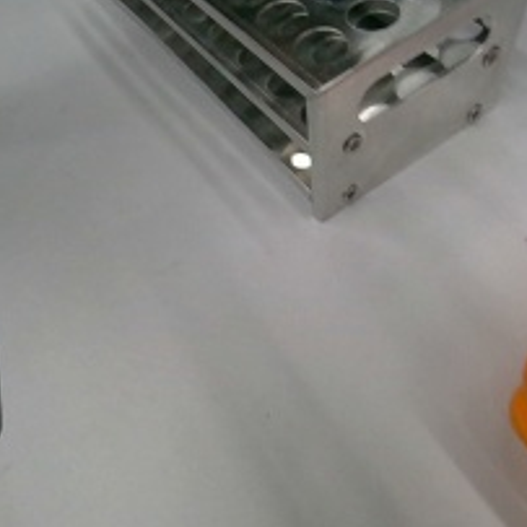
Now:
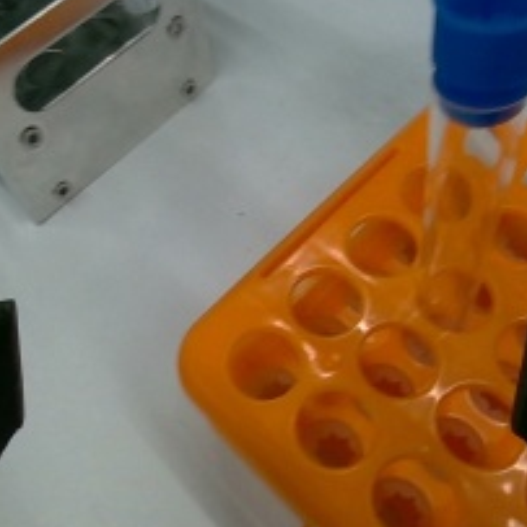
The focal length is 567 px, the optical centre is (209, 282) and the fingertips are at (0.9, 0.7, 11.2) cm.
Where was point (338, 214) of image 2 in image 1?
out of view
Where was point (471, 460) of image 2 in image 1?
out of view
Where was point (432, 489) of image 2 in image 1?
out of view
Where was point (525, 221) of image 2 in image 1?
out of view
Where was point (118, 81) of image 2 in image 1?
[430, 101]
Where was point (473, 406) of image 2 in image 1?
out of view
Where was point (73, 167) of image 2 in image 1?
[367, 173]
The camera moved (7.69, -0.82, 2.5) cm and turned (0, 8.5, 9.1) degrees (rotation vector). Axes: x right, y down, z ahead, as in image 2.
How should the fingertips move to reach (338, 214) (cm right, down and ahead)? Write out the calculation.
Same point in image 1: out of view, so can't triangulate
Estimated depth: about 15.5 cm
Right of the camera = (x - centre x) * depth / focal length = (338 - 209) * 15.5 / 567 = 3.5 cm
Down from the camera = (y - centre y) * depth / focal length = (214 - 282) * 15.5 / 567 = -1.9 cm
Offset = (right, down, depth) - fingertips = (3.5, -1.9, 15.5) - (0.9, 0.7, 11.2) = (2.6, -2.6, 4.3) cm
Between the fingers? no
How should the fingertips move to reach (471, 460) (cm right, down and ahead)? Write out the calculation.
Same point in image 1: out of view, so can't triangulate
Estimated depth: about 12.4 cm
Right of the camera = (x - centre x) * depth / focal length = (471 - 209) * 12.4 / 567 = 5.7 cm
Down from the camera = (y - centre y) * depth / focal length = (460 - 282) * 12.4 / 567 = 3.9 cm
Offset = (right, down, depth) - fingertips = (5.7, 3.9, 12.4) - (0.9, 0.7, 11.2) = (4.8, 3.2, 1.2) cm
Between the fingers? no
